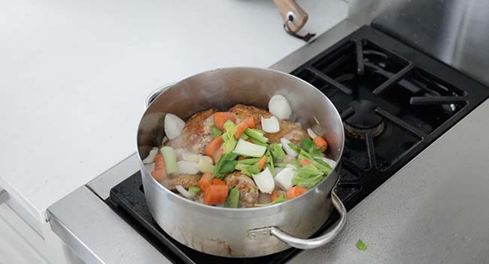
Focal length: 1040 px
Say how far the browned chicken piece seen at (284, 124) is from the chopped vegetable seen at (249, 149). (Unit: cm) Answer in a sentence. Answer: The browned chicken piece seen at (284, 124) and the chopped vegetable seen at (249, 149) are 10 cm apart.
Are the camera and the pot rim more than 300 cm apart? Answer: Nope.
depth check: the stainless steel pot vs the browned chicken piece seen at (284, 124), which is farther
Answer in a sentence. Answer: Of the pair the stainless steel pot and the browned chicken piece seen at (284, 124), the one farther out is the browned chicken piece.
